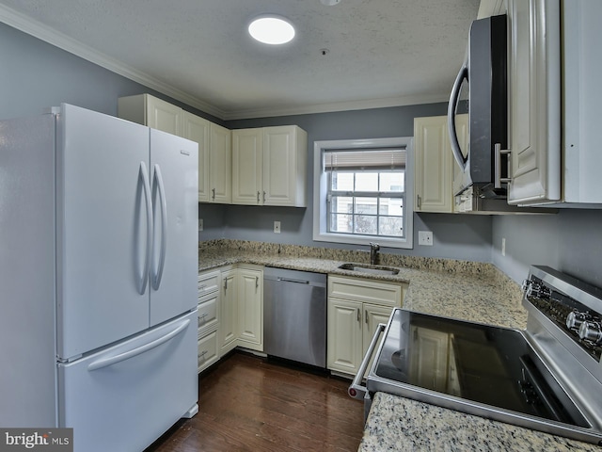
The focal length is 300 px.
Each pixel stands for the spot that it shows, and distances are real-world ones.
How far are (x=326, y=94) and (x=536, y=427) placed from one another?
8.66 ft

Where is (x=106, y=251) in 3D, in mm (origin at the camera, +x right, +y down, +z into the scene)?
(-898, 120, 1397)

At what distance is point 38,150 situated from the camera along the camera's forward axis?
1.28 metres

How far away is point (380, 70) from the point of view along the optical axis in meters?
2.21

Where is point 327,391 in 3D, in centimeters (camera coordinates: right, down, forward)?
(21, 127, 233)

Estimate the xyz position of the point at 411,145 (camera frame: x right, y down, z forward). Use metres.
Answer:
(1.00, -0.73, 2.75)

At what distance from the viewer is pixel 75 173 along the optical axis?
1.27 m

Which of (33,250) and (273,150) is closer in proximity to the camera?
(33,250)

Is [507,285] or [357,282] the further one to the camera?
[357,282]

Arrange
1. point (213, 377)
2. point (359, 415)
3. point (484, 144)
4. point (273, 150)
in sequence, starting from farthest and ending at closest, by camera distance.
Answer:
point (273, 150), point (213, 377), point (359, 415), point (484, 144)

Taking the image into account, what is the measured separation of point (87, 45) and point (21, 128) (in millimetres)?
997

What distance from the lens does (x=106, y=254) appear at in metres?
1.40

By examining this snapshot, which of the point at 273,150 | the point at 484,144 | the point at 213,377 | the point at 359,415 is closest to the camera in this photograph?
the point at 484,144

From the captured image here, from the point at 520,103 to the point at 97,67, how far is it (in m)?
2.52

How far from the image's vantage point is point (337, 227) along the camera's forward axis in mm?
3154

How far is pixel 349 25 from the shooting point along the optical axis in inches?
66.1

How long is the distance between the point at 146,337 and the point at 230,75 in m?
1.95

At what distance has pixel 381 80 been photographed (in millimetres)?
2393

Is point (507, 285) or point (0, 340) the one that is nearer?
point (0, 340)

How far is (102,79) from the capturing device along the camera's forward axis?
7.00ft

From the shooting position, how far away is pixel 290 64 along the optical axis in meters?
2.15

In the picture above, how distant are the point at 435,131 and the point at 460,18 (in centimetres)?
88

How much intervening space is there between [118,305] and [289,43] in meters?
1.76
